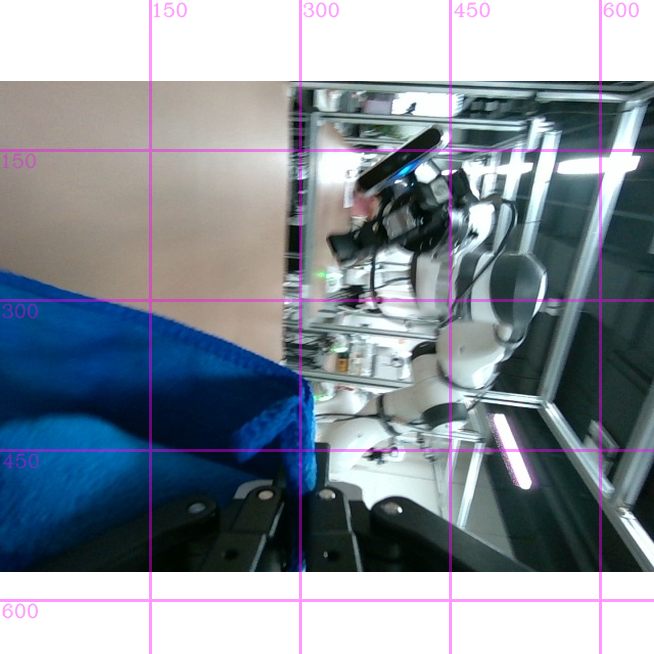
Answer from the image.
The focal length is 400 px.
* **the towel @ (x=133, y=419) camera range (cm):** 17.3
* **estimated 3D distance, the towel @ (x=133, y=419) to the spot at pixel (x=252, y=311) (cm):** 117.9
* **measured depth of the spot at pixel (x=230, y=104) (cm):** 97.9
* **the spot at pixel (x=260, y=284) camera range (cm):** 138.5
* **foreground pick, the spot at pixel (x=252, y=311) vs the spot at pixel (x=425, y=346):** spot at pixel (x=425, y=346)
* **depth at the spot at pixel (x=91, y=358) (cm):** 17.9
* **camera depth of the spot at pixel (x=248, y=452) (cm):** 13.7
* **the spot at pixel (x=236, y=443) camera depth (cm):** 13.8
